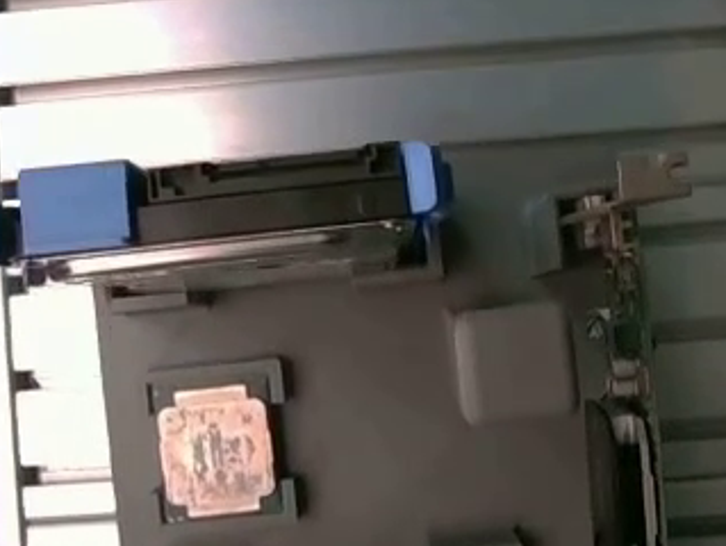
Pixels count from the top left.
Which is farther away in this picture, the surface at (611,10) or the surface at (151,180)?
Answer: surface at (611,10)
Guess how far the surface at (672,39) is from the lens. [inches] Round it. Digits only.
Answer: 15
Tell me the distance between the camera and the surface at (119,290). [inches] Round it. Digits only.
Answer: 13
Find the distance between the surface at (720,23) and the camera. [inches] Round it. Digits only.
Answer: 14
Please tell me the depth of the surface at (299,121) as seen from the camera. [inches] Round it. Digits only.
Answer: 15
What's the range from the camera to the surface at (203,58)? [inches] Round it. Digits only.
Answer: 15
